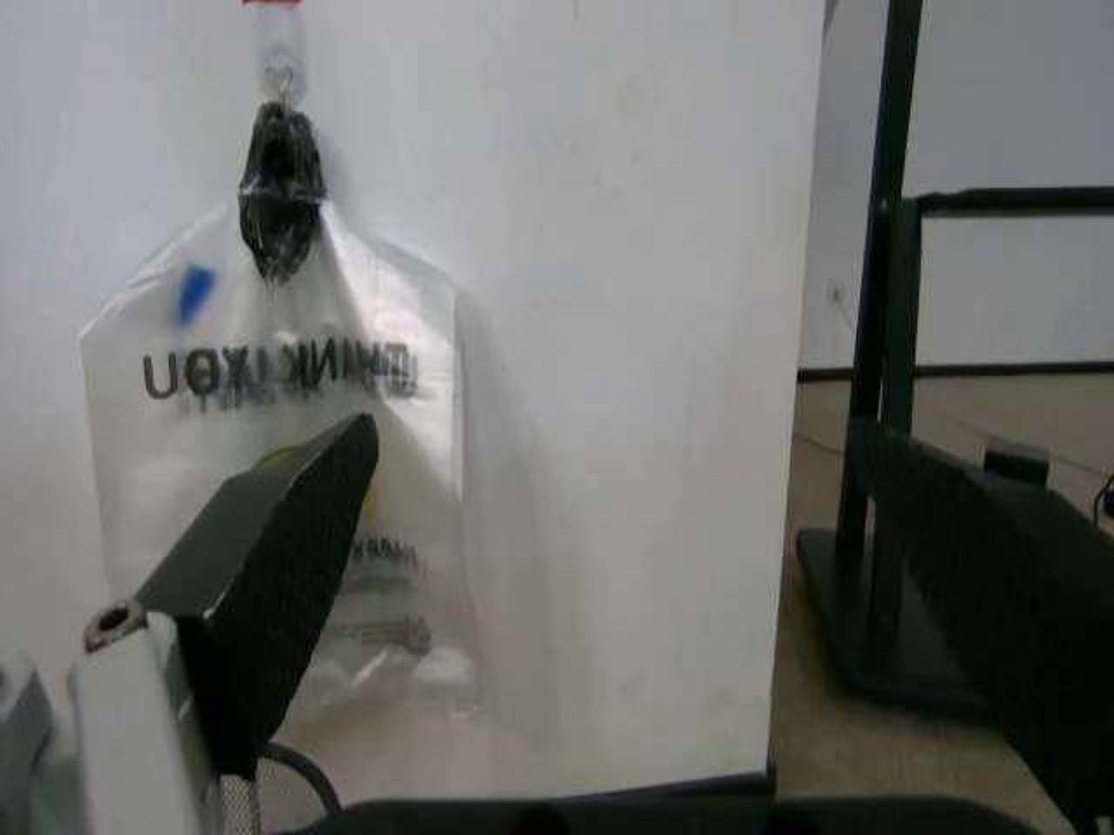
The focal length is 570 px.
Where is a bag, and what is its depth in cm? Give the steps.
Pixel: (268, 326)
Edges: (89, 419), (459, 398)
Size in the image = sqrt((459 - 89)**2 + (419 - 398)**2) = 371 px
Real size ~ 31.8 cm
Distance = focal length * real size / size in the image = 570 * 31.8 / 371 = 48.9 cm
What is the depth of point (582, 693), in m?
0.591
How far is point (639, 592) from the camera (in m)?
0.585
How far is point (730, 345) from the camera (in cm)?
56.6
